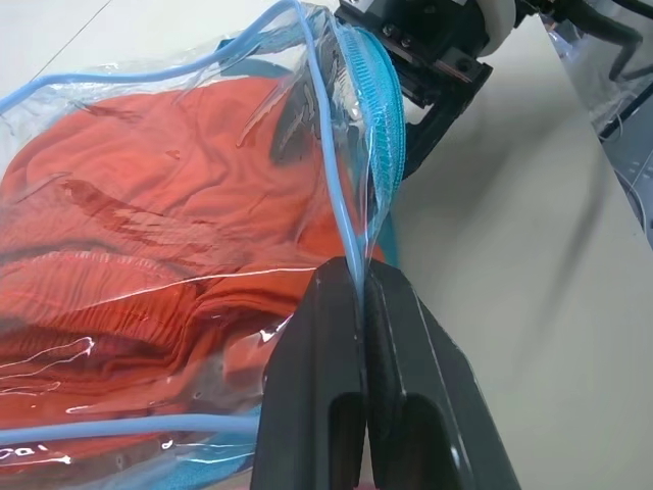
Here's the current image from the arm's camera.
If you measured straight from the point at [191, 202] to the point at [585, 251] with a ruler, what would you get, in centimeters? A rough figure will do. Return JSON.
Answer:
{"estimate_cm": 18}
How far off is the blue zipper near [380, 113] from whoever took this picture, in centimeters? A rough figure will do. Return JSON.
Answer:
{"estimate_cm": 11}
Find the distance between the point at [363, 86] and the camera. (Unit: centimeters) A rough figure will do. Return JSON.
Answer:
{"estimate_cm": 11}
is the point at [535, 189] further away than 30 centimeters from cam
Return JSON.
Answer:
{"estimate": false}
